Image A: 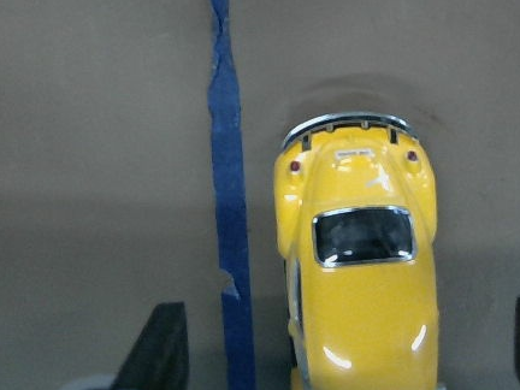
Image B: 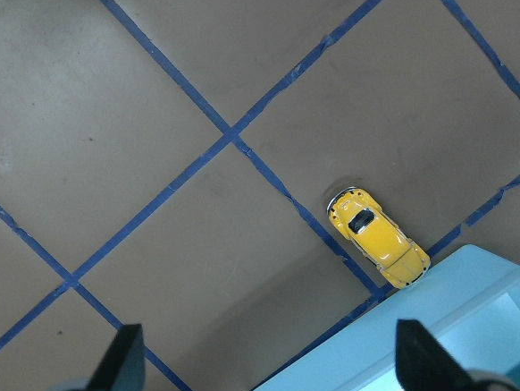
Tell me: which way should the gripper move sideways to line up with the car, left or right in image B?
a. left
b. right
b. right

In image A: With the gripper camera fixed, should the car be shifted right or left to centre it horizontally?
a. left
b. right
a. left

